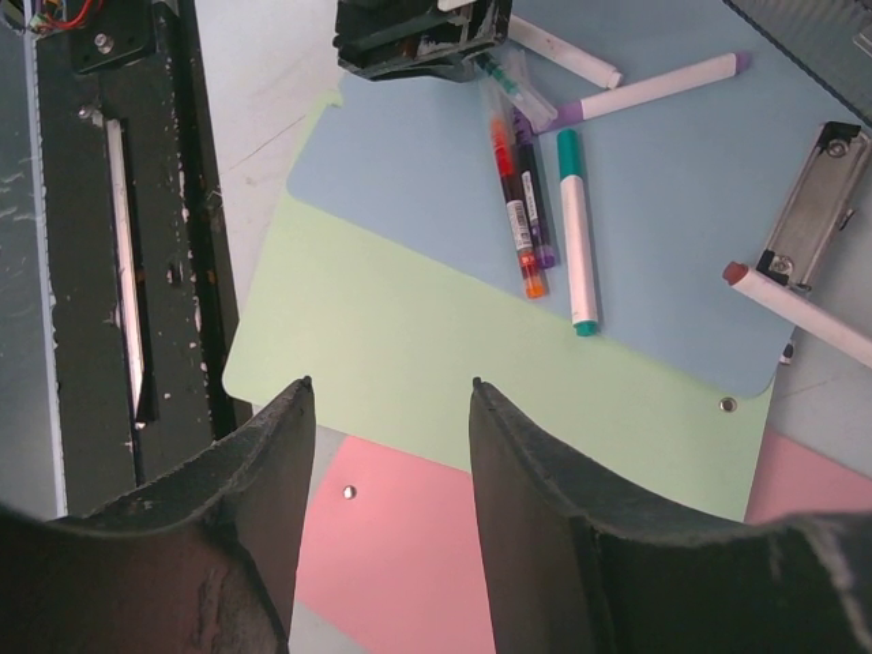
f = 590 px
Q: Drag the metal clip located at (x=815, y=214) horizontally toward the nearest side edge of the frame. Which of its sides is at the front, left or right?
(1) left
(2) right
A: 2
Q: Someone directly behind the camera, looking where it looks, wants to face the metal clip. Should they turn right or left?
(1) right
(2) left
A: 1
